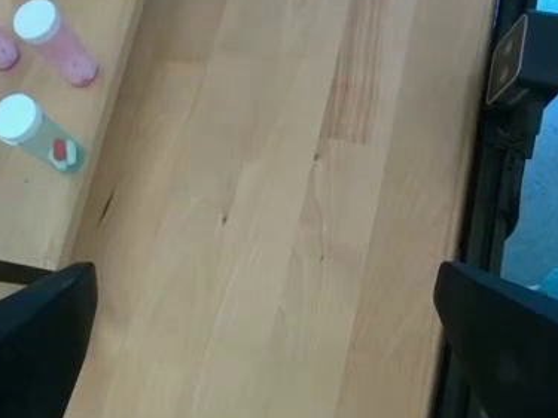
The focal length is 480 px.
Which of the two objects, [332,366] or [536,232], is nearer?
[332,366]

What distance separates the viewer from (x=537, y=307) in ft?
0.28

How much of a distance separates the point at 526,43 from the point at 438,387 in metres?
0.20

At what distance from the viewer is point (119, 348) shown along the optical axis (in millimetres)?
312

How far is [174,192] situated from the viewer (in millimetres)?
338

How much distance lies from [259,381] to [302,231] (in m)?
0.10

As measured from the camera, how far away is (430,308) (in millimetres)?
309

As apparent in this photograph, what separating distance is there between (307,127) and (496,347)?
0.878ft

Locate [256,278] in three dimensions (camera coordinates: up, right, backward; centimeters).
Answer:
(-4.6, -1.6, -31.9)

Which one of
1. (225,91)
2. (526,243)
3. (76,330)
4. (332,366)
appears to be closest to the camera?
(76,330)

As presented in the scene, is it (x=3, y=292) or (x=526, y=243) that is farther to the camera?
(x=526, y=243)

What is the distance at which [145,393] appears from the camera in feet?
0.99

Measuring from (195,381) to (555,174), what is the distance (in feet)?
3.50

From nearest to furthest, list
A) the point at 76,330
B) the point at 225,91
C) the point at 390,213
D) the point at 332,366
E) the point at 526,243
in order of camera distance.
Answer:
the point at 76,330 → the point at 332,366 → the point at 390,213 → the point at 225,91 → the point at 526,243

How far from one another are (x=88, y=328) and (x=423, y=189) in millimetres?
268

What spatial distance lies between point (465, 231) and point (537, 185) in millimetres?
919

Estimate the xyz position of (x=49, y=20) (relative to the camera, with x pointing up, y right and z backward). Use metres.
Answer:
(0.107, -0.130, -0.257)

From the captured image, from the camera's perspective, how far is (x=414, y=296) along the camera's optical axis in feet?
1.02

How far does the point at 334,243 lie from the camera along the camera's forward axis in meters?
0.32

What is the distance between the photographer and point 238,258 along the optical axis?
323 millimetres

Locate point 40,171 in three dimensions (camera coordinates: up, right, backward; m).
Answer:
(0.025, -0.157, -0.301)

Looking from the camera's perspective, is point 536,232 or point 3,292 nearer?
point 3,292

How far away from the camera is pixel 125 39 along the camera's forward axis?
32.6cm
